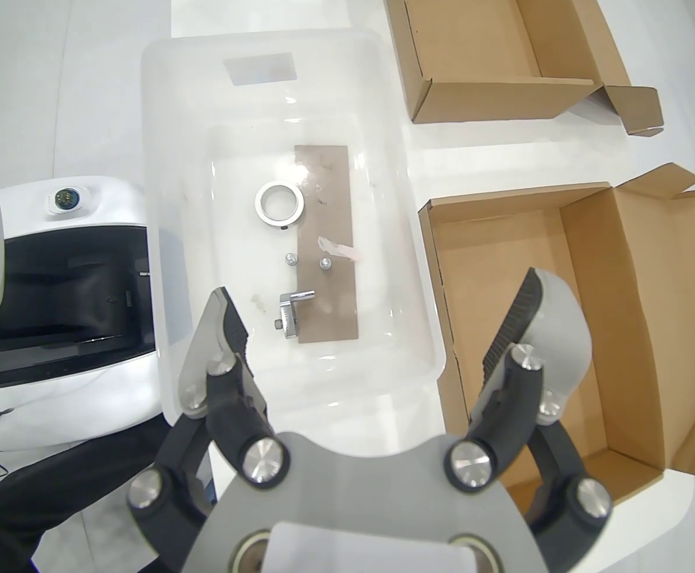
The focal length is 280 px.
Operator: How far off is point column 100, row 262 from whoever took this picture (centimeters)? A rough figure will do.
Robot: 72
Operator: Tell me how far into the scene point column 421, row 110 sits, measured from the camera. I need it in centimeters. A rough figure will do.
Robot: 30
Operator: At what distance from the camera does the brown card strip seen at column 324, row 208 appear (centimeters)? A rough figure will do.
Robot: 30
